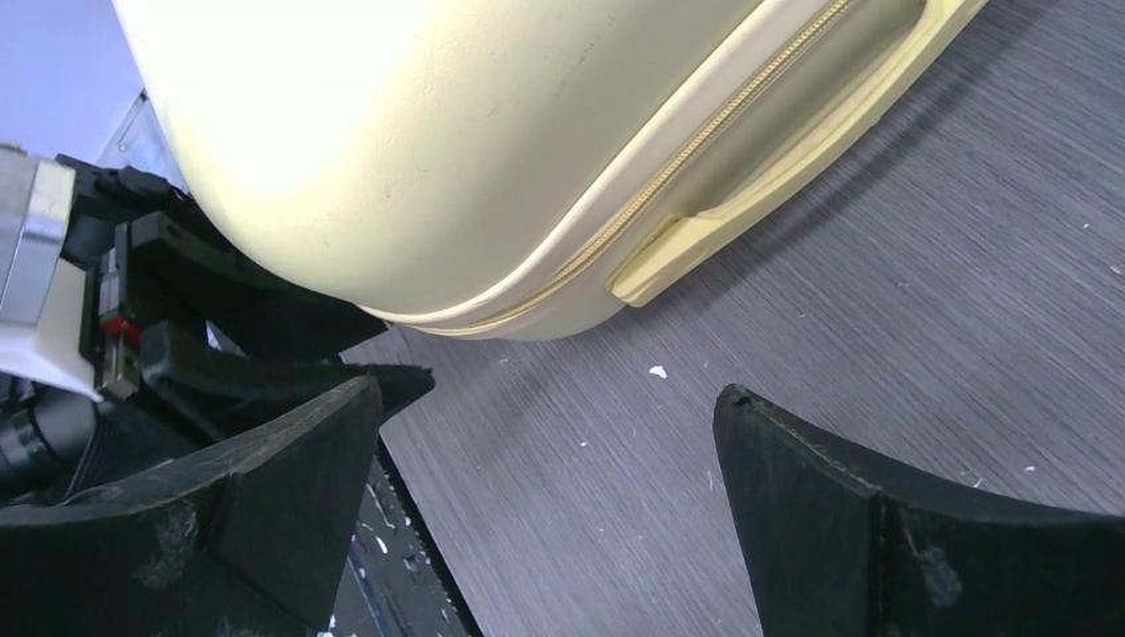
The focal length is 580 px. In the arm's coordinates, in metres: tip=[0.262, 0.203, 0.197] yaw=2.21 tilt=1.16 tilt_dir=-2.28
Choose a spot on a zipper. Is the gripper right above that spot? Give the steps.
Zipper: at (592, 255)
Going straight down, the gripper lands at: (703, 428)
Gap right in the picture: about -0.010 m
Gap up in the picture: about 0.060 m
Picture right, in the arm's axes = (cos(yaw), sin(yaw)) = (cos(2.21), sin(2.21)) = (-0.597, 0.803)
Picture up, in the arm's axes = (-sin(yaw), cos(yaw)) = (-0.803, -0.597)
Move = gap right * picture right + gap up * picture up = -0.010 * (-0.597, 0.803) + 0.060 * (-0.803, -0.597) = (-0.042, -0.044) m
Target = tip + move = (0.262, 0.203) + (-0.042, -0.044) = (0.220, 0.159) m
Length of the move = sqrt((-0.042)^2 + (-0.044)^2) = 0.061 m
Lined up (within 0.02 m)? 0.061 >= 0.02, so no
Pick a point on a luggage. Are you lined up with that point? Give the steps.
Luggage: at (478, 162)
Going straight down, the gripper lands at: (703, 428)
Gap right in the picture: about -0.020 m
Gap up in the picture: about 0.070 m
Picture right, in the arm's axes = (cos(yaw), sin(yaw)) = (cos(2.21), sin(2.21)) = (-0.597, 0.803)
Picture up, in the arm's axes = (-sin(yaw), cos(yaw)) = (-0.803, -0.597)
Move = gap right * picture right + gap up * picture up = -0.020 * (-0.597, 0.803) + 0.070 * (-0.803, -0.597) = (-0.044, -0.058) m
Target = tip + move = (0.262, 0.203) + (-0.044, -0.058) = (0.218, 0.145) m
Length of the move = sqrt((-0.044)^2 + (-0.058)^2) = 0.073 m
Lined up (within 0.02 m)? 0.073 >= 0.02, so no
